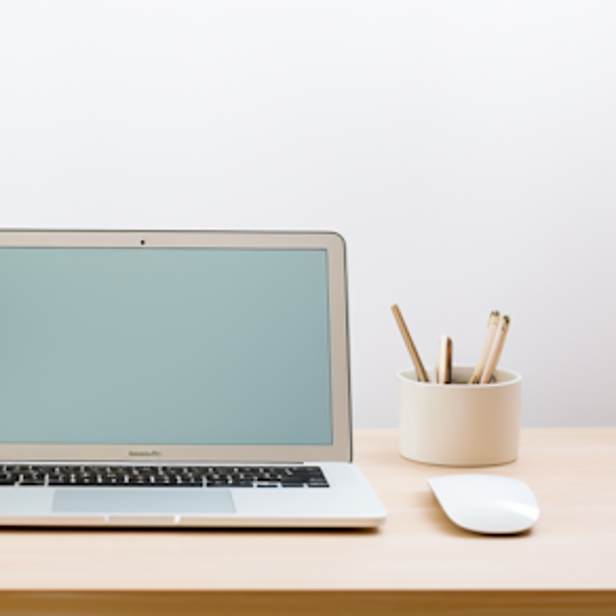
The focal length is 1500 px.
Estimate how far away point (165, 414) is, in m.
1.18
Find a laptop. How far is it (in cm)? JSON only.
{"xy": [140, 382], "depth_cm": 118.4}
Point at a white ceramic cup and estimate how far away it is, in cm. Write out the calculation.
Location: (458, 418)
Edge pixels: (399, 418), (517, 420)
Apparent size = √((517 - 399)² + (420 - 418)²) = 118 px
Actual size ≈ 9.4 cm
Distance from the camera = focal length · actual size / apparent size = 1500 · 9.4 / 118 = 119.5 cm
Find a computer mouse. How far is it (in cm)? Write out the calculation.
Location: (486, 503)
Edge pixels: (431, 490), (539, 513)
Apparent size = √((539 - 431)² + (513 - 490)²) = 110 px
Actual size ≈ 7.6 cm
Distance from the camera = focal length · actual size / apparent size = 1500 · 7.6 / 110 = 103.6 cm
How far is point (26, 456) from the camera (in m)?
1.16
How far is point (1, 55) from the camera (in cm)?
144.8
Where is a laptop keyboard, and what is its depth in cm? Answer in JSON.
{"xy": [133, 475], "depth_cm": 112.5}
